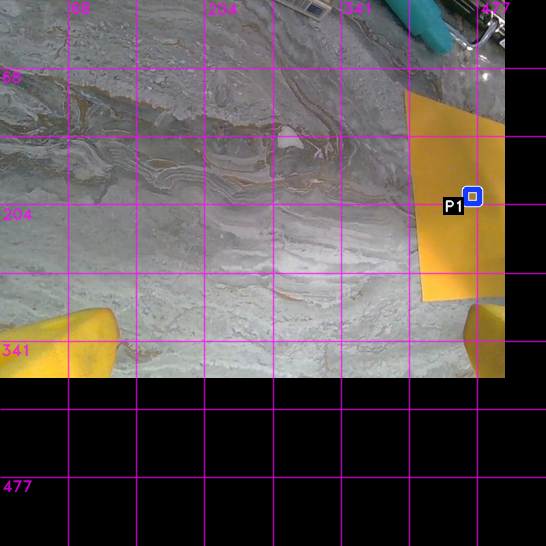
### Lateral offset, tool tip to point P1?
right: 7.5 in

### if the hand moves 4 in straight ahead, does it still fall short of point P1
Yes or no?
yes

